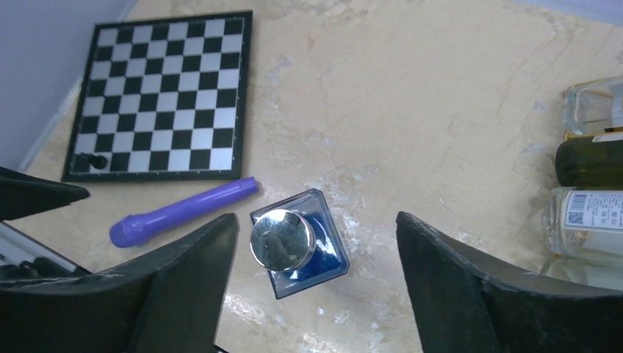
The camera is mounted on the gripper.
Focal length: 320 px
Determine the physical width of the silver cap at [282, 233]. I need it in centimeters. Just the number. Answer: 3.5
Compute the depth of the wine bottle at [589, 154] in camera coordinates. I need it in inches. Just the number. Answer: 15.3
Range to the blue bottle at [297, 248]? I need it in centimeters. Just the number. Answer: 17.2
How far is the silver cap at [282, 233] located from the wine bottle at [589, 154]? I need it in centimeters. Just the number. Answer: 41.8
